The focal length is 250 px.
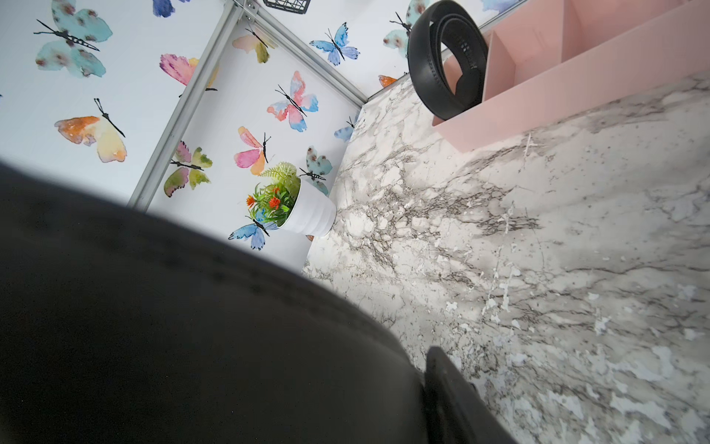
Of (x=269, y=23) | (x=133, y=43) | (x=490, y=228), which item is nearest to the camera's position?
(x=490, y=228)

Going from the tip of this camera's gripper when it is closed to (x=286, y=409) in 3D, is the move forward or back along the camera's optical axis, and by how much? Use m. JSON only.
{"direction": "back", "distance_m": 0.048}

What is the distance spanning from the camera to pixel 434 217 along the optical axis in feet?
1.227

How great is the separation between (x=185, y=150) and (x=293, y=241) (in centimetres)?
33.9

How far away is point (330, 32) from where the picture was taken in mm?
605

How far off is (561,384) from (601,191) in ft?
0.530

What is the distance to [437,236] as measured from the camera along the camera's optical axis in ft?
1.169

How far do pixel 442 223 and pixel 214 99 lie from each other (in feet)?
1.980

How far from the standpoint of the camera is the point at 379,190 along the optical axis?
0.517 meters

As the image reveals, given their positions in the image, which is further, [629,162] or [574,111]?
[574,111]

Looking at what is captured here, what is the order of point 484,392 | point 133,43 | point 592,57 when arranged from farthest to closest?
1. point 133,43
2. point 484,392
3. point 592,57

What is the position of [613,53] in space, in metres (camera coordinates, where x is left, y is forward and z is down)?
(-0.210, 0.203, -0.127)

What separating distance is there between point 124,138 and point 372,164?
1.749 ft

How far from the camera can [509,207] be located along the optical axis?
0.289 meters

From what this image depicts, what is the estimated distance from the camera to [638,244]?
19.5 cm

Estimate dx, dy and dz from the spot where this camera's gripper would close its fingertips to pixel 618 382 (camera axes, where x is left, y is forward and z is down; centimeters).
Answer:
(-18.9, 8.5, 5.9)

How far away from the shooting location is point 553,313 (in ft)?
0.730

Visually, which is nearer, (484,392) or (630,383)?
(630,383)

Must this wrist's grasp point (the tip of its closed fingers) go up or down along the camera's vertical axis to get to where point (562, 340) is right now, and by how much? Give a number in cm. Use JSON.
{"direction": "down", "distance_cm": 4.5}

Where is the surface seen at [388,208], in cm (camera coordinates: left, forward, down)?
(-6.0, 47.4, -2.1)

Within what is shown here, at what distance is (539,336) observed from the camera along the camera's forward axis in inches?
8.86

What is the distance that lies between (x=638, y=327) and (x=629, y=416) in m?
0.057

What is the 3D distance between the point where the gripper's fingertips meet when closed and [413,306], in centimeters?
27.1

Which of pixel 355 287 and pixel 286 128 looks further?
pixel 286 128

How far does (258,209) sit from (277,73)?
1.176 feet

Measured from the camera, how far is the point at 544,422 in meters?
0.203

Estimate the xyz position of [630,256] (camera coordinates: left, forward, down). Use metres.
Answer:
(-0.218, 0.197, 0.027)
